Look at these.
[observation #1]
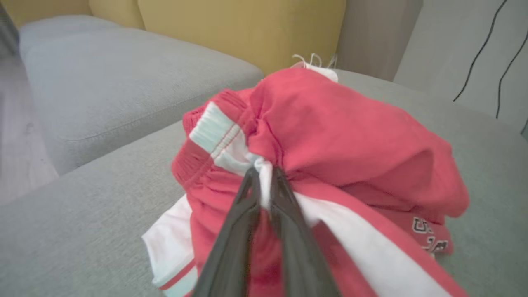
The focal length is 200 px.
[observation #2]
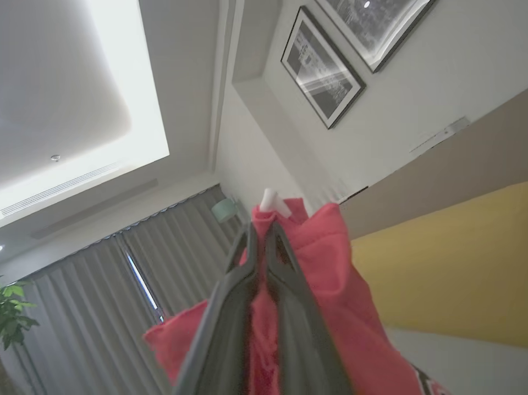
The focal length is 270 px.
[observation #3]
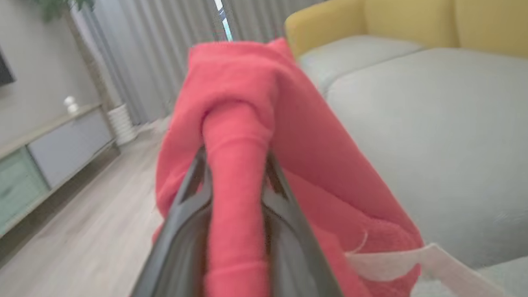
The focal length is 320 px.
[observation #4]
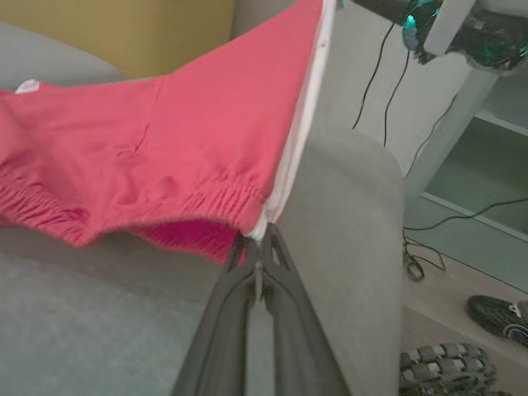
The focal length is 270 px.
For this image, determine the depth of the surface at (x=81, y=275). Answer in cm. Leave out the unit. 14.0
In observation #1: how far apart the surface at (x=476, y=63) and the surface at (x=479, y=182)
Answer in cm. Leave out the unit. 80.6
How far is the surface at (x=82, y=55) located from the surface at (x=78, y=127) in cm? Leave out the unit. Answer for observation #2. 66.7
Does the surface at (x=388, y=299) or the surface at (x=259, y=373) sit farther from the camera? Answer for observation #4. surface at (x=388, y=299)
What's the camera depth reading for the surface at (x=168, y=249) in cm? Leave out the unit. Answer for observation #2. 343.1
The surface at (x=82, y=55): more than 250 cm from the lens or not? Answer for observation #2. no
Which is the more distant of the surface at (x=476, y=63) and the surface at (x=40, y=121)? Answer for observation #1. surface at (x=476, y=63)
